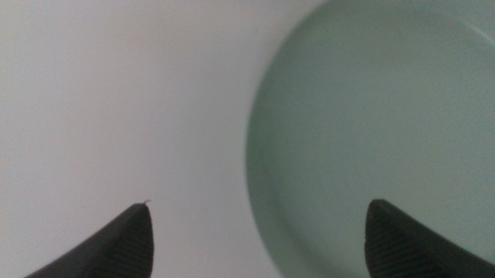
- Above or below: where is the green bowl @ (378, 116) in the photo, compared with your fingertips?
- Above.
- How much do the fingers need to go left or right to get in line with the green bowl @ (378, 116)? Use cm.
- 6.8cm to the right.
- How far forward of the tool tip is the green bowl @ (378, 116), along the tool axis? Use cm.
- 8.4cm.
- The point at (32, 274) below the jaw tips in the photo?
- Yes.
